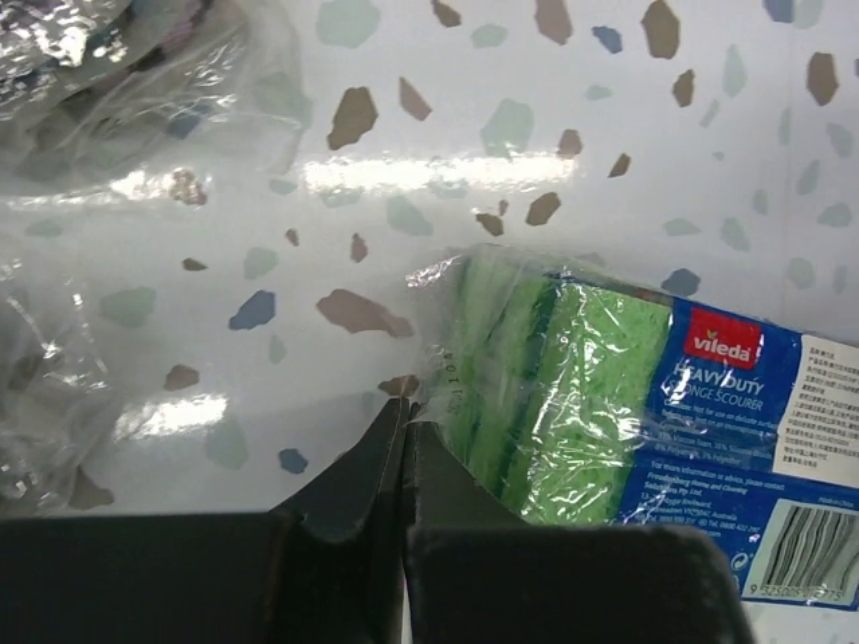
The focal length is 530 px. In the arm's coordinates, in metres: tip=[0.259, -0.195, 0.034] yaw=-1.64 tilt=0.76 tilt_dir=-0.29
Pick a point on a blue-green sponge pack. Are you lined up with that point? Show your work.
Blue-green sponge pack: at (597, 399)
Spot straight below the gripper: (397, 394)
Offset right in the image ≈ 0.035 m
Offset up in the image ≈ 0.012 m
Image right, in the arm's axes = (cos(yaw), sin(yaw)) = (cos(-1.64), sin(-1.64)) = (-0.069, -0.998)
Image up, in the arm's axes = (-sin(yaw), cos(yaw)) = (0.998, -0.069)
Move = offset right * image right + offset up * image up = 0.035 * (-0.069, -0.998) + 0.012 * (0.998, -0.069) = (0.010, -0.036) m
New position = tip + move = (0.259, -0.195) + (0.010, -0.036) = (0.269, -0.231) m
Distance to move = sqrt(0.010^2 + (-0.036)^2) = 0.037 m
Lined up (within 0.02 m)? 0.037 >= 0.02, so no
